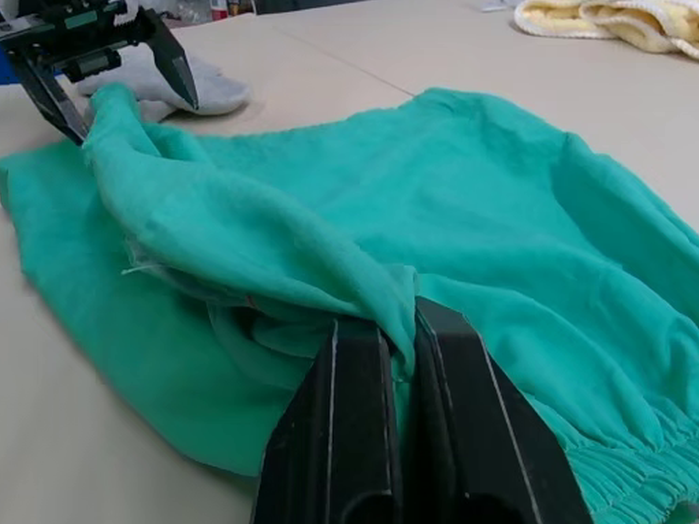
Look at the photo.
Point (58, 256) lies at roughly 0.26 m from the camera.
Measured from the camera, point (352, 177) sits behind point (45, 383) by 0.12 m.
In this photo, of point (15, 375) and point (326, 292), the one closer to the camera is point (326, 292).
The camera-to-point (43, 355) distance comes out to 0.23 m.
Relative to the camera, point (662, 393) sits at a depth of 0.16 m.
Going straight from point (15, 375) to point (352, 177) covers 0.21 m.
